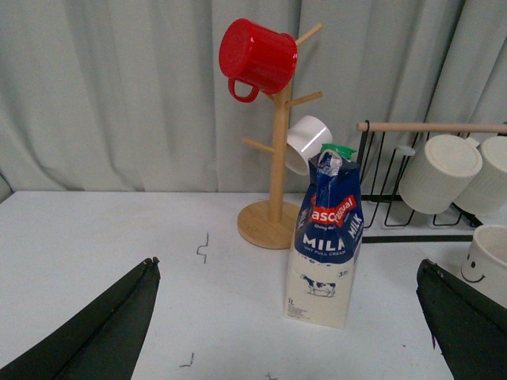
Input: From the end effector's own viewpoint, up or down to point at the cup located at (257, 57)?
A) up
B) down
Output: A
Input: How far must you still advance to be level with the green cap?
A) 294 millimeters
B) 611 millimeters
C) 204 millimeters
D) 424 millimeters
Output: C
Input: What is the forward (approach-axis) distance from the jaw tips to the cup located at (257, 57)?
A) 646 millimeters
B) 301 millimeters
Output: B
